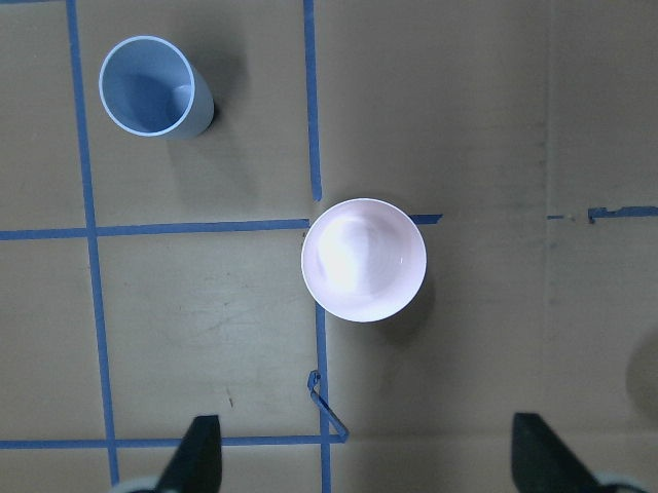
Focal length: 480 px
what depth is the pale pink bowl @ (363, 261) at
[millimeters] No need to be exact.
It's roughly 496 mm from the lens.
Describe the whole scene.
A brownish-grey surface is seen from above, marked with strips of blue tape that form a rough grid, some of them broken or peeling. A pale pink bowl sits near the middle and a blue cup is at the upper left. Dark, blurry gripper fingers show at the bottom edge.
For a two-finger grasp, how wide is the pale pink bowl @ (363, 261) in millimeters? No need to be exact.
Approximately 120 mm.
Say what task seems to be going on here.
The gripper seems to be positioned above a table to pick up or move a cup or a bowl, though it isn't holding either yet.
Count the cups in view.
There is one cup in view.
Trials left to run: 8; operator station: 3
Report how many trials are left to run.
8 trials
